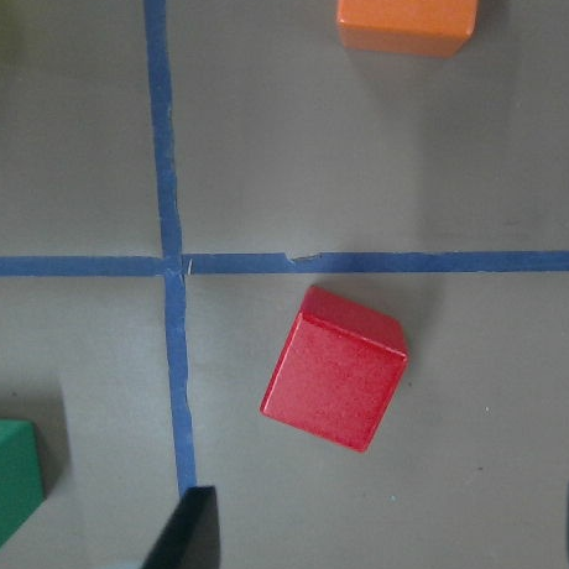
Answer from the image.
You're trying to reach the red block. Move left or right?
Left.
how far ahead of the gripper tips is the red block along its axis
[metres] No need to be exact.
About 0.08 meters.
